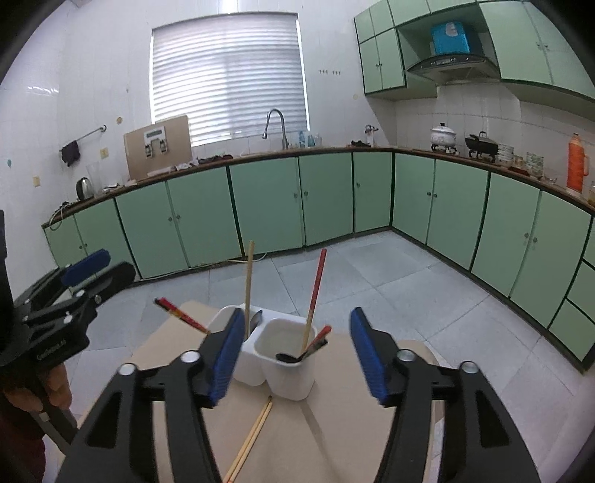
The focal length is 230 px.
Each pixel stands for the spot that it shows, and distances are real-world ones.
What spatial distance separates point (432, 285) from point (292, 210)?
1.095 meters

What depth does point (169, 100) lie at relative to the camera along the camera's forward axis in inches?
56.20

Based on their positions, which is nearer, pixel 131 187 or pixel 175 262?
pixel 131 187

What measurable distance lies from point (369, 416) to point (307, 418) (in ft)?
0.299

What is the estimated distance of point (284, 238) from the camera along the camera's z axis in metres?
1.714

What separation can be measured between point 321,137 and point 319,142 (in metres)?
0.083

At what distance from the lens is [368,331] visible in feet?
0.325

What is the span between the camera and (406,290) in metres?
1.261

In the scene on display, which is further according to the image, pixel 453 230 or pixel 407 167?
pixel 407 167

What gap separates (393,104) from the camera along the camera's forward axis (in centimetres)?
205.2

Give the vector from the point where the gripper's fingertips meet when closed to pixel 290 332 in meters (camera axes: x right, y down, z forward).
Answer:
(-0.010, 0.073, 0.172)

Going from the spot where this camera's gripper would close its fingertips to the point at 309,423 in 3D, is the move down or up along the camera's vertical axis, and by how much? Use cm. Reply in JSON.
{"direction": "down", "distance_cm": 20.8}

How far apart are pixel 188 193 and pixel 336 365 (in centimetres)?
142.1

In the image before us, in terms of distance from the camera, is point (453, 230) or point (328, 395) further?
point (453, 230)

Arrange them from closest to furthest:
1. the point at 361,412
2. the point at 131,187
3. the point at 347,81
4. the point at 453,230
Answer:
1. the point at 361,412
2. the point at 131,187
3. the point at 453,230
4. the point at 347,81

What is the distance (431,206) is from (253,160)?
132.5 cm

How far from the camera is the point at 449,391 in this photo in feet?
0.204

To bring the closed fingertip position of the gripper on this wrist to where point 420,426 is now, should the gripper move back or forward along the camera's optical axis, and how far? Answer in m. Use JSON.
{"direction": "back", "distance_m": 0.084}

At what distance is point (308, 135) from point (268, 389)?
2092mm

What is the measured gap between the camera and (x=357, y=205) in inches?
71.96

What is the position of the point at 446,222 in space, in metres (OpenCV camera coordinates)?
(1.064, -0.215, 1.370)

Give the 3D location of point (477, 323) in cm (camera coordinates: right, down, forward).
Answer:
(98.1, 38.5, 91.3)

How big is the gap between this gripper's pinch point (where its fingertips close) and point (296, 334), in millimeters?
186

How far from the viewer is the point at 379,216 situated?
1951mm

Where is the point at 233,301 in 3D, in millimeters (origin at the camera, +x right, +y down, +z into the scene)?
(-384, 291, 1320)

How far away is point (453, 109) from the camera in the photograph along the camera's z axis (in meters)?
1.380

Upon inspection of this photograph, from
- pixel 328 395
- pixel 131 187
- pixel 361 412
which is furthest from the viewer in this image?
pixel 131 187
